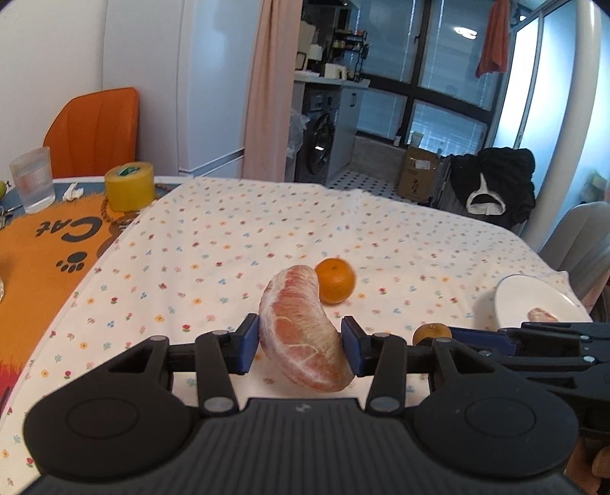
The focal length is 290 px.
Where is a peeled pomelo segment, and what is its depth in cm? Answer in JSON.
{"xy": [299, 339], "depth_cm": 13.5}
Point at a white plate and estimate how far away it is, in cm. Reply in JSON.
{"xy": [519, 294], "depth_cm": 27.3}
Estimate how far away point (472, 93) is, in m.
1.963
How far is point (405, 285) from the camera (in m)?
0.299
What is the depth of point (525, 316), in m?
0.266
